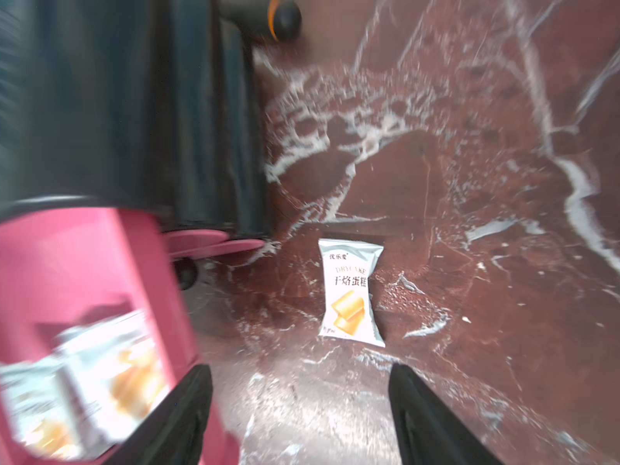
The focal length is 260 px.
the spot at pixel (400,18) camera depth:
9.8 in.
depth of the spot at pixel (30,110):
3.8 in.
camera-to-spot at pixel (470,304) distance:
8.1 in.
the spot at pixel (365,298) depth from viewpoint:
8.1 in.
